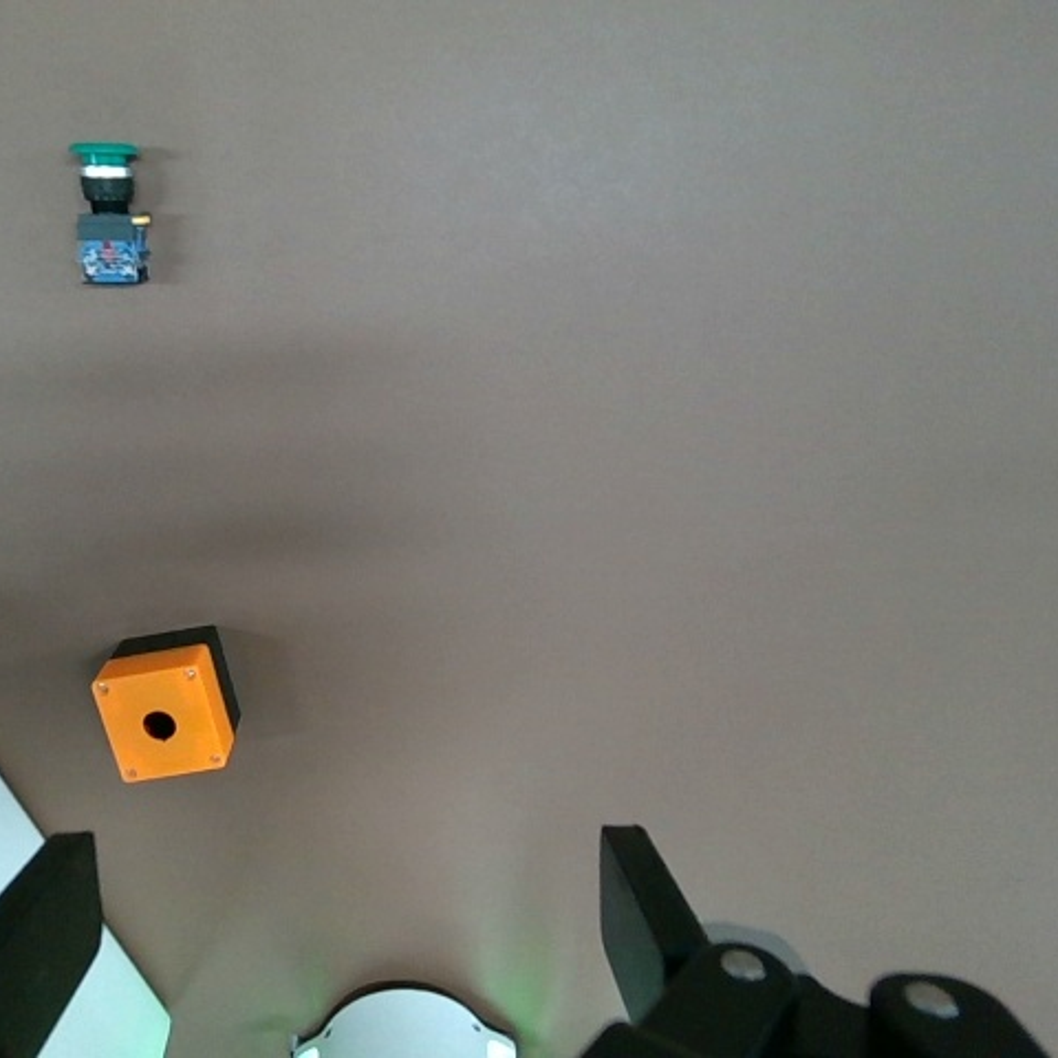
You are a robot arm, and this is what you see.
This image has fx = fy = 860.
Distance of the orange box from the lens? [centimeters] Tell me briefly.
About 55.1 cm.
Tell me how wide the orange box is. [centimeters] Tell me briefly.
8.8 cm, roughly.
